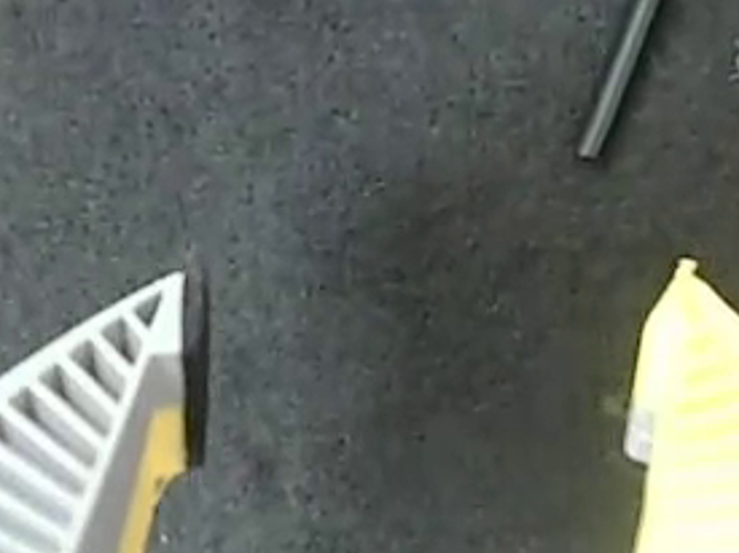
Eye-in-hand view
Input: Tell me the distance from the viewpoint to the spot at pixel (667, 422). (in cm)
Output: 11.2
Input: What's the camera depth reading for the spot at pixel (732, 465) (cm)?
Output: 10.5
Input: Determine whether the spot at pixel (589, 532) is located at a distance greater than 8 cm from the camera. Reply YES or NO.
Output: YES
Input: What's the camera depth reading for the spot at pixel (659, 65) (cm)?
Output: 15.0
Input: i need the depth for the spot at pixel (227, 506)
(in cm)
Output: 15.5
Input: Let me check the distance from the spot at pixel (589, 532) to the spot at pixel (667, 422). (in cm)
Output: 4.5
